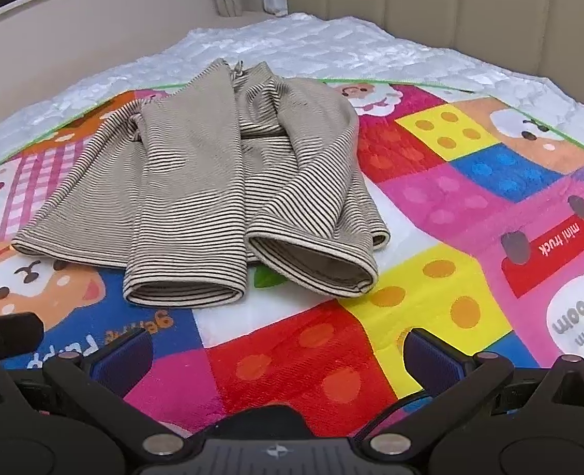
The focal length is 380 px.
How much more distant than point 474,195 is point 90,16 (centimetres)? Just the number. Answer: 94.4
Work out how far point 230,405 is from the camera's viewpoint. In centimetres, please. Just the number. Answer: 20.5
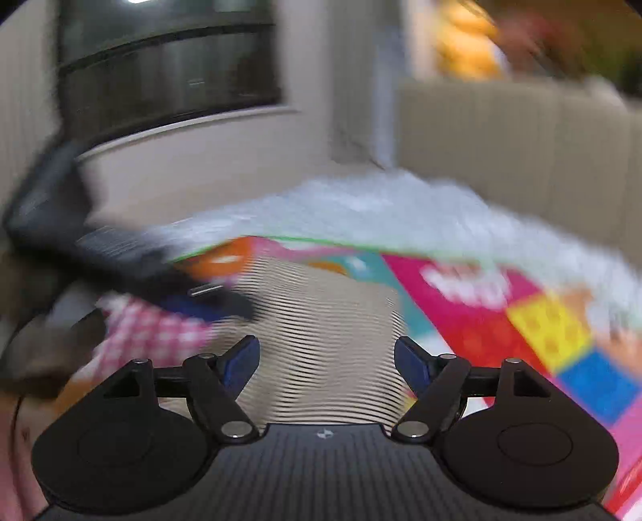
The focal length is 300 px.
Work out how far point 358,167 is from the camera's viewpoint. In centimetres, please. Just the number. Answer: 150.1
